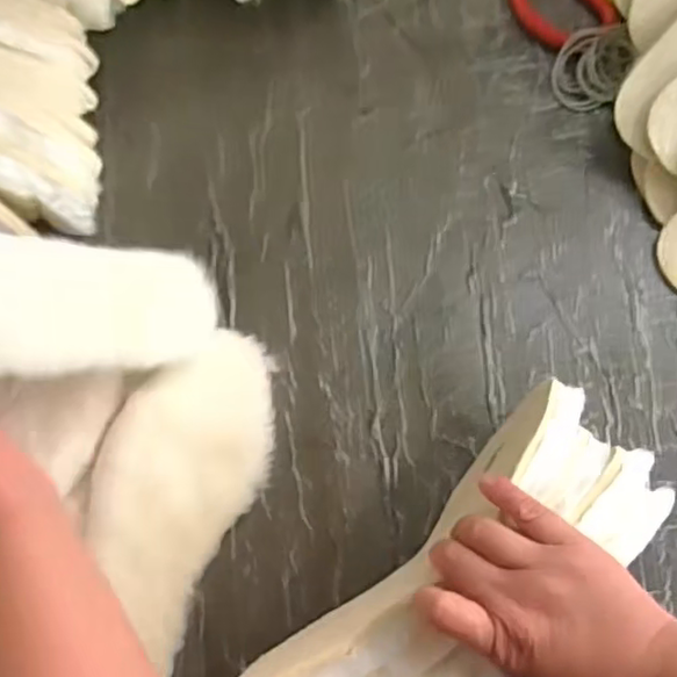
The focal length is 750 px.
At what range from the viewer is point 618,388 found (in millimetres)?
501

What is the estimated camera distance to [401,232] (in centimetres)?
55.2

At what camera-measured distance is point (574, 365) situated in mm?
508

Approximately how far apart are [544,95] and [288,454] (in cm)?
31.0

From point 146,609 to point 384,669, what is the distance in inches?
6.63

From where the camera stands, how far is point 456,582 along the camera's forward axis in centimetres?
37.4

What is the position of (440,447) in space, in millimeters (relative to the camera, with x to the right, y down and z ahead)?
(70, 78, 501)

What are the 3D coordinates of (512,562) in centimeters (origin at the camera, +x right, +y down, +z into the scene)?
(8.9, 11.6, 36.4)

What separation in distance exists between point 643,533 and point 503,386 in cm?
14.6

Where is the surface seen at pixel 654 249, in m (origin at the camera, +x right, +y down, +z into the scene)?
(0.218, -0.056, 0.523)

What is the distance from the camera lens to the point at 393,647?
0.387 m

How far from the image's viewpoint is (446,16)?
0.590m

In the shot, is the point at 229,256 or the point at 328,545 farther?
the point at 229,256

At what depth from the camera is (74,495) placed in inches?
18.80

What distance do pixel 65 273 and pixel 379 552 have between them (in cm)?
25.1

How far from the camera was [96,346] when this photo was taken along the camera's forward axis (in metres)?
0.436

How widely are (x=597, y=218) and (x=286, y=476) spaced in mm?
280

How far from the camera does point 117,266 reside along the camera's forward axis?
44.8 cm

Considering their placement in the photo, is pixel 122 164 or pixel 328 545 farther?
pixel 122 164

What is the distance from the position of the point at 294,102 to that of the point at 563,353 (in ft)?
0.872
